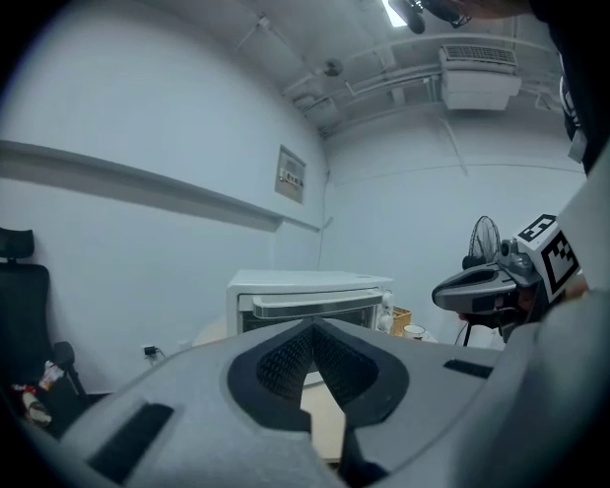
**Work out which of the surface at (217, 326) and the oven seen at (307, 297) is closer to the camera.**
oven seen at (307, 297)

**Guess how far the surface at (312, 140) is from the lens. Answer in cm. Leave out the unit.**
182.1

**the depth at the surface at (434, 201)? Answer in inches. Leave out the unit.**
47.1

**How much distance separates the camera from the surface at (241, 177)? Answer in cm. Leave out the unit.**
103.2

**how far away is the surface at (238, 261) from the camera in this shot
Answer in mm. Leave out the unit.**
1180

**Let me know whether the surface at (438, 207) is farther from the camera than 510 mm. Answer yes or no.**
yes

